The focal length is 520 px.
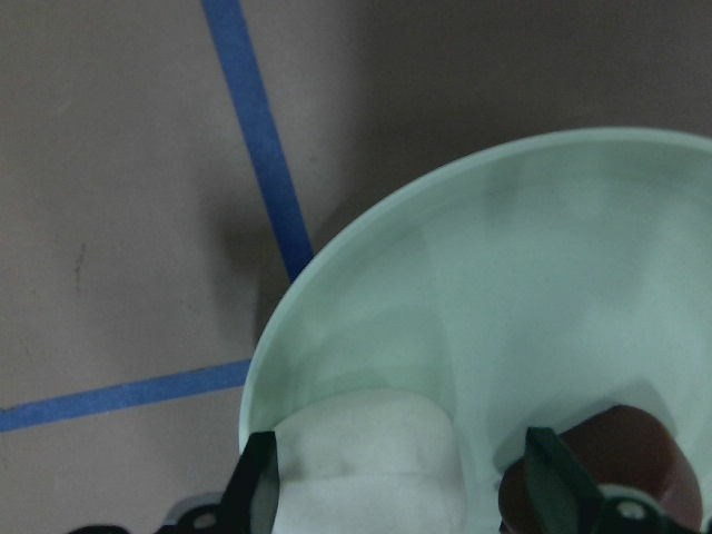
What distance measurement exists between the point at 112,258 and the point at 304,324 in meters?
0.066

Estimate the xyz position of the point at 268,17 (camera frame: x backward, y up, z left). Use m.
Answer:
(-0.140, 0.069, 0.025)

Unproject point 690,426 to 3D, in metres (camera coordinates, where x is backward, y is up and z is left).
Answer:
(-0.185, -0.057, -0.119)

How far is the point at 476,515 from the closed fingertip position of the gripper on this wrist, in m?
0.061

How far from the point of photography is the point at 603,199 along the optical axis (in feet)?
0.492

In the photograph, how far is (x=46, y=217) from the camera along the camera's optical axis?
6.25 inches

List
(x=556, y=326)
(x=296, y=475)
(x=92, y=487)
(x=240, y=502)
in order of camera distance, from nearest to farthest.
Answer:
(x=240, y=502)
(x=296, y=475)
(x=556, y=326)
(x=92, y=487)

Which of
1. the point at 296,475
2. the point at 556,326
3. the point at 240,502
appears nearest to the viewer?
the point at 240,502

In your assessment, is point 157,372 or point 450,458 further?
point 157,372

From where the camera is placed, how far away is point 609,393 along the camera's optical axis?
18.0 centimetres

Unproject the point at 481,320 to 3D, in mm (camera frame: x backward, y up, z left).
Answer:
(-168, -17, -40)

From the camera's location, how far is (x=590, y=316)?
6.65 inches

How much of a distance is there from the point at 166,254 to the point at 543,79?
0.410ft

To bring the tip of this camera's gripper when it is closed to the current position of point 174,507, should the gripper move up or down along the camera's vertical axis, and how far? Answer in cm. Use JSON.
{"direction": "down", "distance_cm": 3.6}

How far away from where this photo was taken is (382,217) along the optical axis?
5.46 inches

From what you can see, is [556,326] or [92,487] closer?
[556,326]

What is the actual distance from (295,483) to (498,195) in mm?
98

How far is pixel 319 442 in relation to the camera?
14.9 cm

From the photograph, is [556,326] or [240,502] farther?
[556,326]

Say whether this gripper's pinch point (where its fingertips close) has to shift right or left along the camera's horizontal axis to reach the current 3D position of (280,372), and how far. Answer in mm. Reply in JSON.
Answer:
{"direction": "left", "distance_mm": 36}

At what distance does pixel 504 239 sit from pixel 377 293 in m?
0.042

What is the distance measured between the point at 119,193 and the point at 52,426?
0.310ft

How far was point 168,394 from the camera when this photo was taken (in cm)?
18.3

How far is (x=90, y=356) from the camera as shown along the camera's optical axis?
0.581ft

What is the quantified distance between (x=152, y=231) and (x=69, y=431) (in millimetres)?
86

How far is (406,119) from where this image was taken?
15.0 cm

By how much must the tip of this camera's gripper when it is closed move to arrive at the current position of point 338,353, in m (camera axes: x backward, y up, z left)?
(-0.002, 0.031, 0.019)
